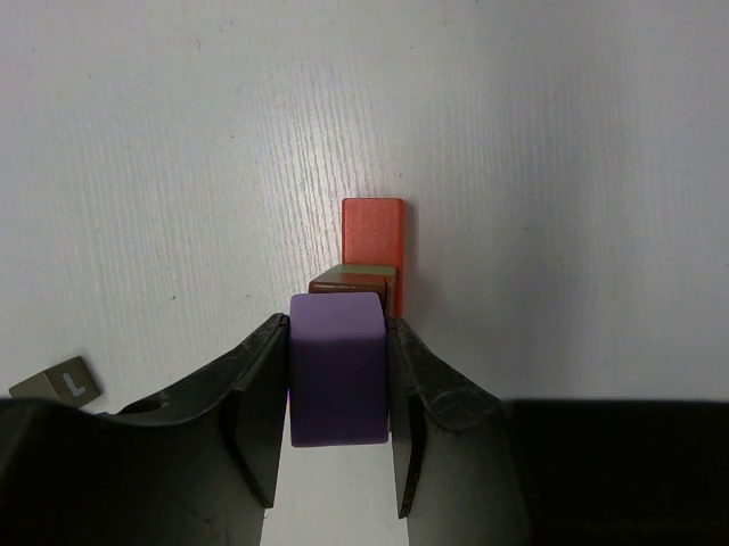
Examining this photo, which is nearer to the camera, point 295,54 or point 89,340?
point 295,54

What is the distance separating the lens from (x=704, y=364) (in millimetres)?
232

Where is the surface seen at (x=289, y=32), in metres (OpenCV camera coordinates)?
(-0.035, -0.130, 0.235)

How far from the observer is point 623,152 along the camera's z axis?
0.729 ft

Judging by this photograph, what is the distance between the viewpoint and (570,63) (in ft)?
0.72

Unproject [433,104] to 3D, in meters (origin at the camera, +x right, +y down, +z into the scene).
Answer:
(0.040, -0.090, 0.231)

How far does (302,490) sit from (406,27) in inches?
10.59

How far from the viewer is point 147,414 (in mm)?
68

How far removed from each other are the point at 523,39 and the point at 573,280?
12.5 cm

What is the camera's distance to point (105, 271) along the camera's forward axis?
0.882 ft

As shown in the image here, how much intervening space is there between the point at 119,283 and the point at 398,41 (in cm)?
21.1

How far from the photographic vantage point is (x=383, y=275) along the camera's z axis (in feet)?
0.61

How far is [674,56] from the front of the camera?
21.3cm

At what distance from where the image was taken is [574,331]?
0.24 metres

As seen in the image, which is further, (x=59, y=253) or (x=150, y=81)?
(x=59, y=253)

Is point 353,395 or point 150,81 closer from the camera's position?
point 353,395

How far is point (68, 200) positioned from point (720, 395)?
381 mm

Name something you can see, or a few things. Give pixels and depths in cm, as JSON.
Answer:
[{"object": "red bar", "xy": [374, 239], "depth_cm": 21.6}, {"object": "lilac block", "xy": [336, 370], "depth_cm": 13.3}]
